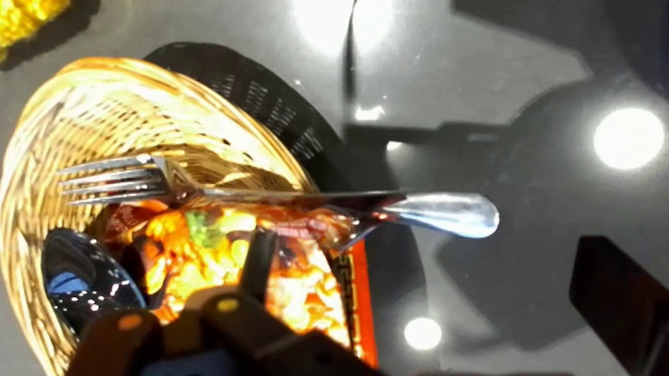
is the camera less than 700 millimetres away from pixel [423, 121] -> Yes.
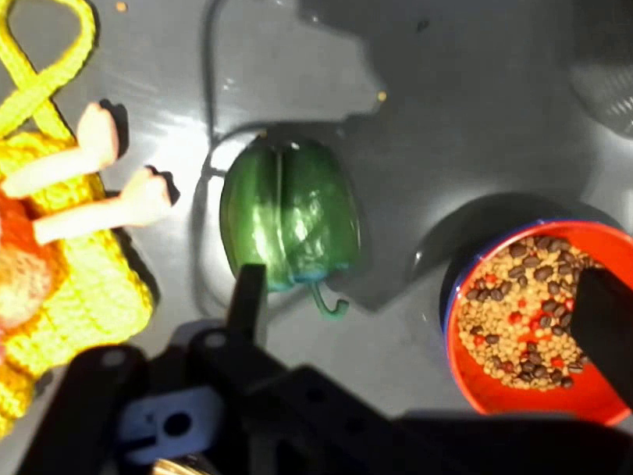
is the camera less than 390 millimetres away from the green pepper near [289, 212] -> Yes.
